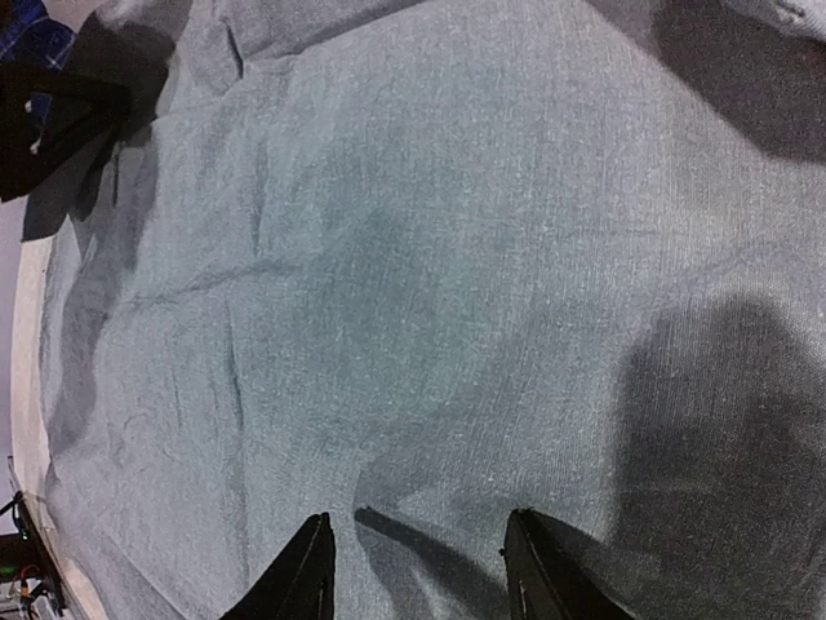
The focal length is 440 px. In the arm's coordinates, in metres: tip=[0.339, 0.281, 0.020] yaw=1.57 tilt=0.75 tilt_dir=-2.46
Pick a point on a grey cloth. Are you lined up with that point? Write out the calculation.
Grey cloth: pixel (443, 265)
Going straight down, the gripper lands at: (436, 525)
Offset right in the picture ≈ 0.004 m
Offset up in the picture ≈ 0.064 m
Picture right, in the arm's axes = (cos(yaw), sin(yaw)) = (cos(1.57), sin(1.57)) = (0.001, 1.000)
Picture up, in the arm's axes = (-sin(yaw), cos(yaw)) = (-1.000, 0.001)
Move = offset right * picture right + offset up * picture up = 0.004 * (0.001, 1.000) + 0.064 * (-1.000, 0.001) = (-0.064, 0.004) m
Goal = tip + move = (0.339, 0.281) + (-0.064, 0.004) = (0.275, 0.285) m
Distance to move = sqrt((-0.064)^2 + 0.004^2) = 0.064 m
Lined up (within 0.02 m)? 0.064 >= 0.02, so no
